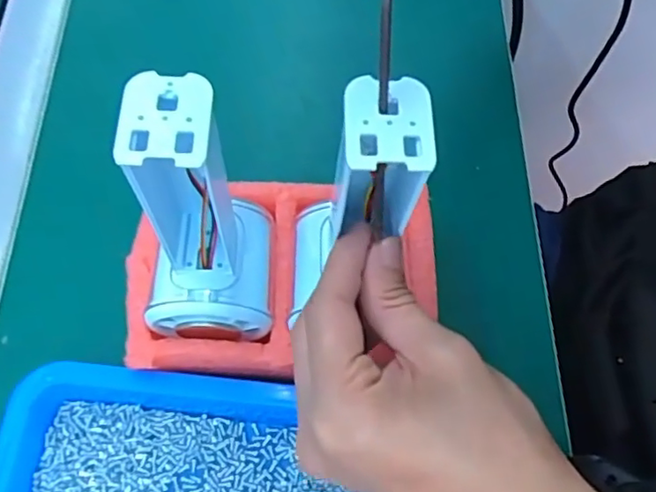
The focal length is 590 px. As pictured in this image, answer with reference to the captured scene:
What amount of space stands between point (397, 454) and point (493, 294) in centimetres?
17.6

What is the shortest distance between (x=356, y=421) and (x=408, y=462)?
0.065 feet

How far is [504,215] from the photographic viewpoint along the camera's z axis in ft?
1.14

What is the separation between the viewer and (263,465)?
28.2 centimetres

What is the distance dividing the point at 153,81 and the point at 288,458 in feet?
0.62

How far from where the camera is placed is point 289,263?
28.3 cm

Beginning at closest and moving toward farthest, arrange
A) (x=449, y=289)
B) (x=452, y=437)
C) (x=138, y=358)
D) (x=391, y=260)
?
(x=452, y=437) → (x=391, y=260) → (x=138, y=358) → (x=449, y=289)

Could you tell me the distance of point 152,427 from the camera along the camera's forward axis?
0.938ft

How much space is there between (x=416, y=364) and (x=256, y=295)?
3.63 inches

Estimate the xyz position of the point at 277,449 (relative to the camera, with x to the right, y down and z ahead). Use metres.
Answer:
(-0.024, 0.098, 0.286)

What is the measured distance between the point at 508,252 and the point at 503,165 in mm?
57

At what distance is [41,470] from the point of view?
273mm

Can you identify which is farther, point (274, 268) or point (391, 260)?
point (274, 268)

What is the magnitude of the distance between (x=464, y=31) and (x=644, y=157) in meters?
0.29

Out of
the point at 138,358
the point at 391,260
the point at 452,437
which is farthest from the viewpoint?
the point at 138,358

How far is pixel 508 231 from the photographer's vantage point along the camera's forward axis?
0.34 metres

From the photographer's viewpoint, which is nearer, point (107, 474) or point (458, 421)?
point (458, 421)

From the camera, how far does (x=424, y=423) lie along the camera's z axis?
0.577 ft

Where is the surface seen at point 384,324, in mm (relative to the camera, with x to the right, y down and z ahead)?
(20, 27, 205)

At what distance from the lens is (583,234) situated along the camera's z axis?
0.44 metres

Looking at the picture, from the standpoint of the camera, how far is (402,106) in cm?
17.6

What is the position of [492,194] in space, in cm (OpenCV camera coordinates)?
(9.8, -3.1, 35.3)

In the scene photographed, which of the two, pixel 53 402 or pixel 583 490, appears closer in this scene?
pixel 583 490
